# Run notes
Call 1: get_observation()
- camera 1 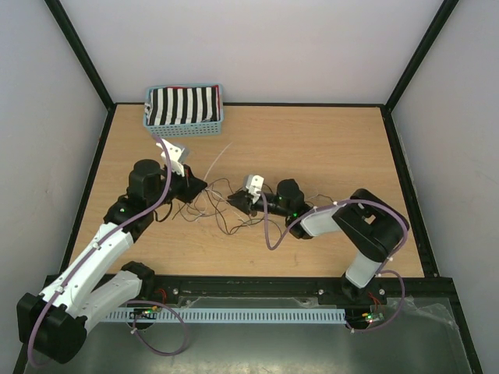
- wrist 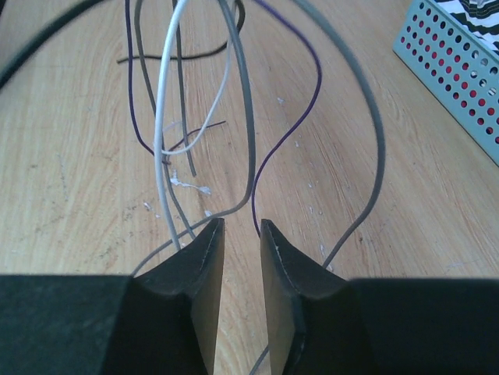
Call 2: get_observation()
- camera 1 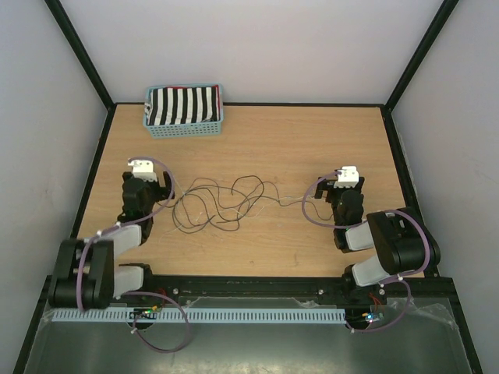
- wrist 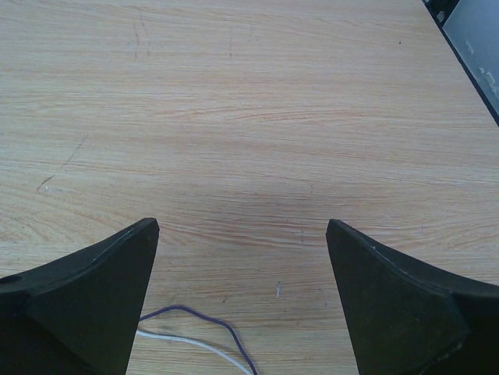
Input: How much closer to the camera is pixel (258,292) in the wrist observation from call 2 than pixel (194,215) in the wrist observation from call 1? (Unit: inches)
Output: 2.2
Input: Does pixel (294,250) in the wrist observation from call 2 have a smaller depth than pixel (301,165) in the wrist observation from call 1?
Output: Yes.
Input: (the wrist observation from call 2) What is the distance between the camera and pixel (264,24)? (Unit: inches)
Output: 14.5
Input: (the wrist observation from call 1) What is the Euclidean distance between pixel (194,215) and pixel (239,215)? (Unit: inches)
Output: 1.5
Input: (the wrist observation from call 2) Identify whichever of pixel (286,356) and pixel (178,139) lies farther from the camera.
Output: pixel (178,139)
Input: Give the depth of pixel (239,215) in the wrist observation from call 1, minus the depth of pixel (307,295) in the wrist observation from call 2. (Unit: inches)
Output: 2.4
